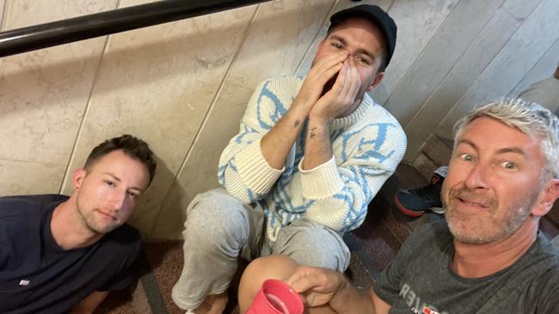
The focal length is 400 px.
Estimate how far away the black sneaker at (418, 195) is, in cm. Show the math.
Edges: (394, 202), (447, 171)
Real span across the view ≈ 23.6 cm
Span in pixels = √((447 - 394)² + (202 - 171)²) = 61 px
Depth = focal length × real span / span in pixels = 400 × 23.6 / 61 = 154.8 cm
